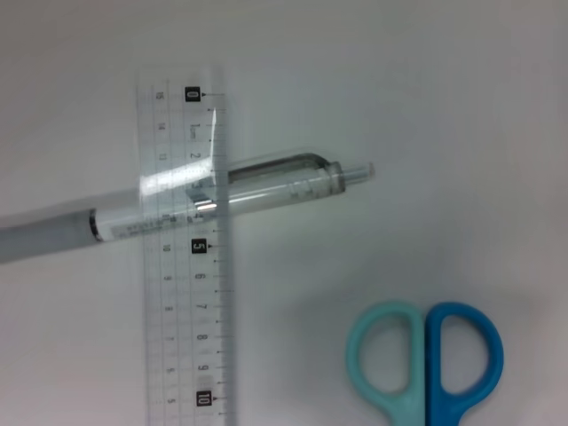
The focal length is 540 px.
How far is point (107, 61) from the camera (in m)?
0.192
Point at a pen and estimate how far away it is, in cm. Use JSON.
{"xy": [300, 177], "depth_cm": 18.2}
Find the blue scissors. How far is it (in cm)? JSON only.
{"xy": [424, 403], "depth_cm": 18.1}
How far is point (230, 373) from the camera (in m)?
0.182
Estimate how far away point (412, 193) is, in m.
0.190
